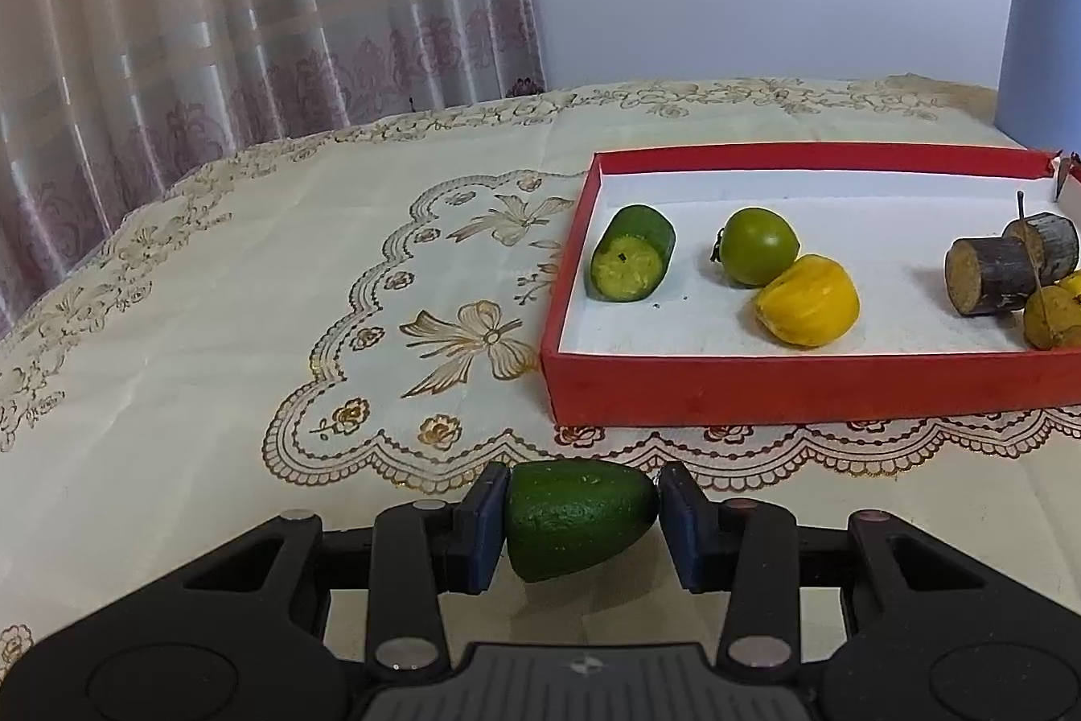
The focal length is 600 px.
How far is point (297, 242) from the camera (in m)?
0.377
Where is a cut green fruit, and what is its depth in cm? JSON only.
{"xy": [573, 513], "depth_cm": 12.5}
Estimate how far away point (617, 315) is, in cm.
26.2
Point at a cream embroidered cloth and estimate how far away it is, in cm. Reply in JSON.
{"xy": [318, 324], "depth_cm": 29.0}
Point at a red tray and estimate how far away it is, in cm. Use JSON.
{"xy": [645, 364], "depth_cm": 18.9}
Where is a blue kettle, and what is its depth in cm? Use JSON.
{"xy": [1074, 88], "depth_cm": 34.2}
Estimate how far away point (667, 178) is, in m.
0.339
